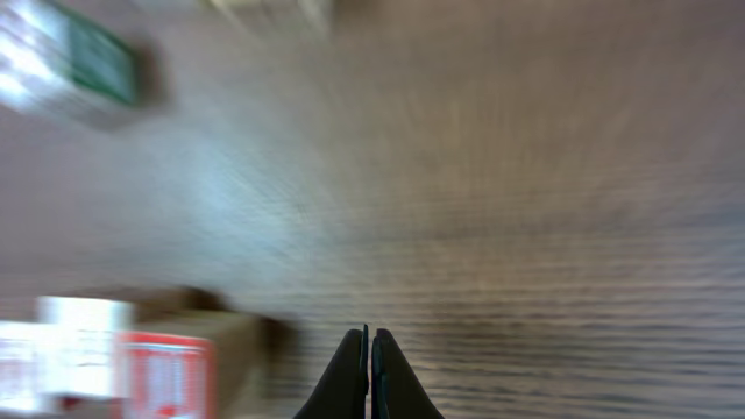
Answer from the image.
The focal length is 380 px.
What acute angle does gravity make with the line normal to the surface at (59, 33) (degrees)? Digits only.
87

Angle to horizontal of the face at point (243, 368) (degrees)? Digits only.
88

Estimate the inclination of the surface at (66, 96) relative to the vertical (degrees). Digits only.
2

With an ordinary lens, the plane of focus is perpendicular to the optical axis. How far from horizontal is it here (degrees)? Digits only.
15

